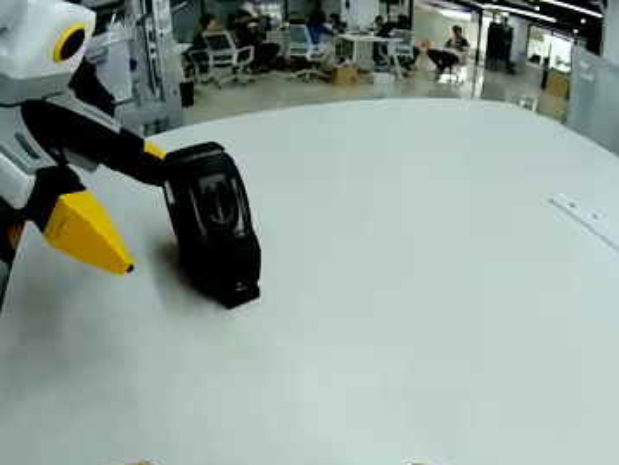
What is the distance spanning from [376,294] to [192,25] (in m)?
5.469

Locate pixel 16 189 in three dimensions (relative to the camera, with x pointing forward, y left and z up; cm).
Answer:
(12.6, 12.9, 2.5)

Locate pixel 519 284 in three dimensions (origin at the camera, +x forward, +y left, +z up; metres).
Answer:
(0.252, -0.166, -0.034)

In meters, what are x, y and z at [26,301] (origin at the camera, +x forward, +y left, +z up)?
(0.225, 0.224, -0.047)

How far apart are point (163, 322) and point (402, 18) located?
6.150 metres

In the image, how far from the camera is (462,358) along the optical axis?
7.63 inches

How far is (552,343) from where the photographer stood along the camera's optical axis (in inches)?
7.98

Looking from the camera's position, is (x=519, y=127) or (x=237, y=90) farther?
(x=237, y=90)

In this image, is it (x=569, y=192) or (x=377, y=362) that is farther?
(x=569, y=192)

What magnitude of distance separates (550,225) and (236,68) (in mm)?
4527

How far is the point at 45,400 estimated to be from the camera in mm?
155

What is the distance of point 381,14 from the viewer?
4.961 metres

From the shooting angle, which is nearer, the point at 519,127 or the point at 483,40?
the point at 519,127

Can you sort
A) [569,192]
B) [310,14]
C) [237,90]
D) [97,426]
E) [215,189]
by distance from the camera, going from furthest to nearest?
[310,14] → [237,90] → [569,192] → [215,189] → [97,426]

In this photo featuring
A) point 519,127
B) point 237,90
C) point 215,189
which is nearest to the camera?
point 215,189

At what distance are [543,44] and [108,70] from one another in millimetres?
6324

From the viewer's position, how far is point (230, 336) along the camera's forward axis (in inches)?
8.09

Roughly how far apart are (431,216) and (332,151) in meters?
0.176

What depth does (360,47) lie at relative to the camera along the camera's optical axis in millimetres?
4350

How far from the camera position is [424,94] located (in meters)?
3.991

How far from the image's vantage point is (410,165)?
0.430 meters

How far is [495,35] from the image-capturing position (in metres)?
4.953
